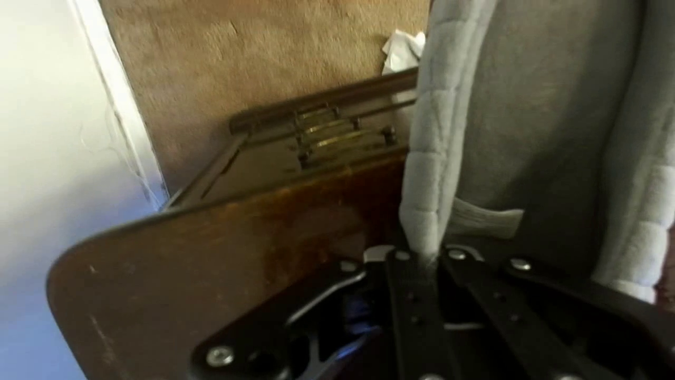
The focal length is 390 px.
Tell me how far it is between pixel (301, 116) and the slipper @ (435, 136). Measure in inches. 27.1 in
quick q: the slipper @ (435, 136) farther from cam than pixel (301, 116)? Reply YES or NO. NO
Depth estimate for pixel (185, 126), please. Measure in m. 0.935 m
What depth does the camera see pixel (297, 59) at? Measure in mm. 909 mm
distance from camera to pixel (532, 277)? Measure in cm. 11.3 cm
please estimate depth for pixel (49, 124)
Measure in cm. 63.6 cm
